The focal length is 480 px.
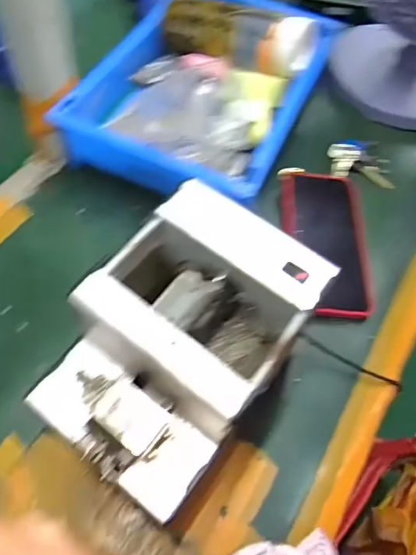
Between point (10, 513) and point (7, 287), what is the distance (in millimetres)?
191

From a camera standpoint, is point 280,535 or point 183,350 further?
point 280,535

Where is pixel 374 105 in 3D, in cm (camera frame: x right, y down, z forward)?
(21.0, -21.7, 59.3)

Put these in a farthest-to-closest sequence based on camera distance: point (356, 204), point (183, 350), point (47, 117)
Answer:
point (356, 204)
point (47, 117)
point (183, 350)

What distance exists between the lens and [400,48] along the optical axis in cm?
63.1

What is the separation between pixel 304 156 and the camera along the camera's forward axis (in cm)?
58.7

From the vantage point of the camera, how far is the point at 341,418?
1.396 feet

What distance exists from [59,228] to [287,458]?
304 millimetres

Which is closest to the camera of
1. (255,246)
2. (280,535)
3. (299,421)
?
(255,246)

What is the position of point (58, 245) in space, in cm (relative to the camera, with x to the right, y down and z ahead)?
(-15.0, -3.2, 48.0)

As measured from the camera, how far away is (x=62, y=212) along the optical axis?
498 millimetres

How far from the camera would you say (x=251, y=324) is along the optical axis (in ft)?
1.26

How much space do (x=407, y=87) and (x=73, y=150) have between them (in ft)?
1.43

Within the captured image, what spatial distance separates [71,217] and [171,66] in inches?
8.50

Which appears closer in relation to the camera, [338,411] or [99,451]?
[99,451]

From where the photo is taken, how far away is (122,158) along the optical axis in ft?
1.53

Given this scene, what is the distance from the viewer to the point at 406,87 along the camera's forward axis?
0.61 m

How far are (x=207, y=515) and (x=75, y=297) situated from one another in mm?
200

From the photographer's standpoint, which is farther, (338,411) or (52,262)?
(52,262)

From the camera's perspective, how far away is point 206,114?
0.53 meters

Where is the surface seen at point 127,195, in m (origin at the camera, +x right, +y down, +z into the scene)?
(-0.085, -0.087, 0.503)

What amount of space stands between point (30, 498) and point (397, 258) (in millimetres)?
409

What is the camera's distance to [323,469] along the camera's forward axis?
0.41 m
